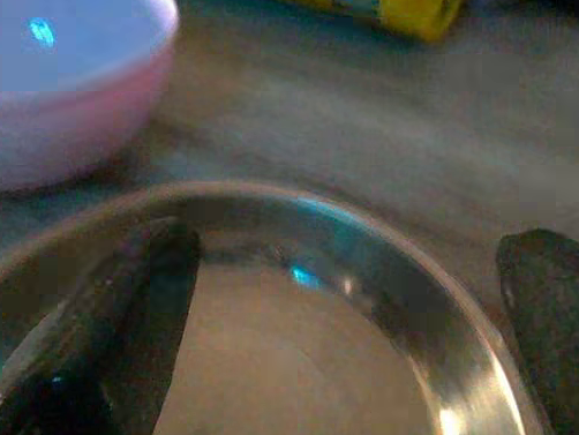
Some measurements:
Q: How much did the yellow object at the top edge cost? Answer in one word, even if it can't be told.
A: Unknown
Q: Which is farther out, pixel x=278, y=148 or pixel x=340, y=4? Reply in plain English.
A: That would be pixel x=340, y=4.
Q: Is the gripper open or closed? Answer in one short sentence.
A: The gripper is open.
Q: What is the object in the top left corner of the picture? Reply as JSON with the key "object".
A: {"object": "pink bowl"}
